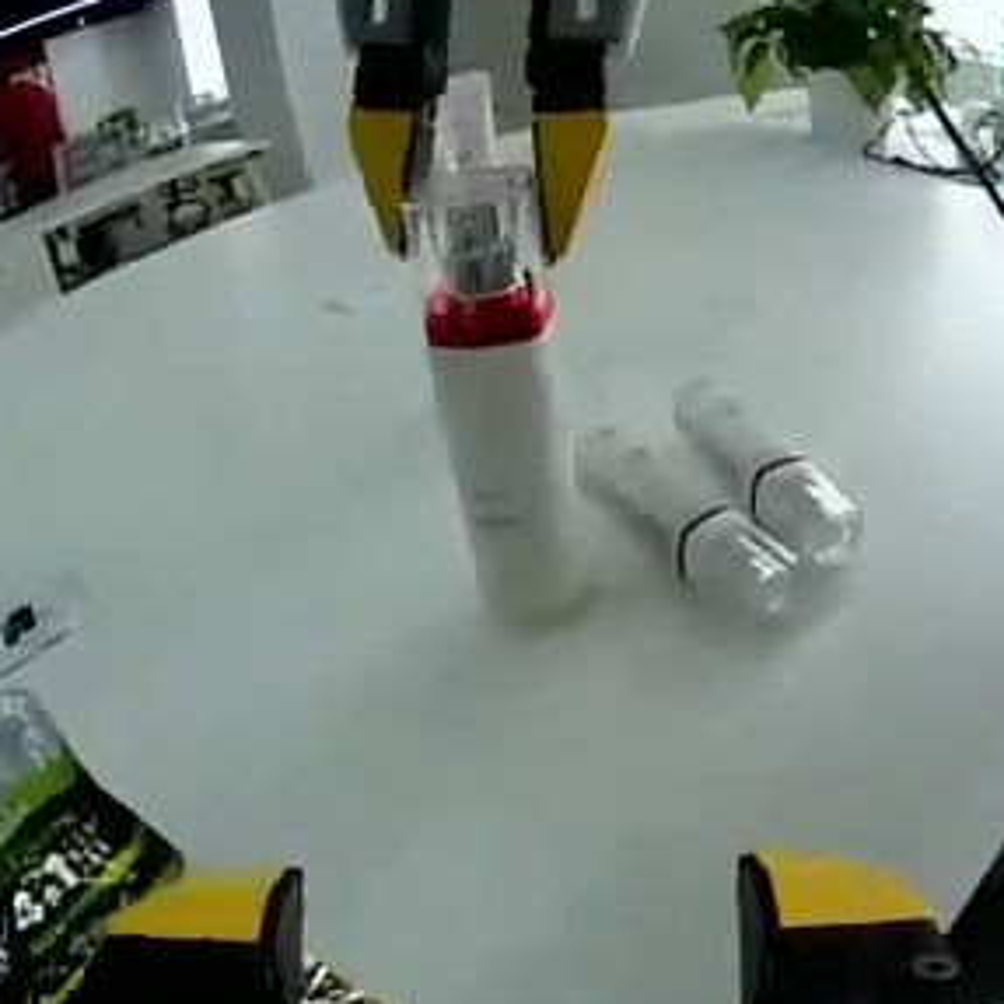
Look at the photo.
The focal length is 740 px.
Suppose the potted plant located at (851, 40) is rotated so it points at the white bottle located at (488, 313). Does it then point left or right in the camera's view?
left
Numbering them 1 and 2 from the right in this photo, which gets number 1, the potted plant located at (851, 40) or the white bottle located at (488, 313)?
the potted plant
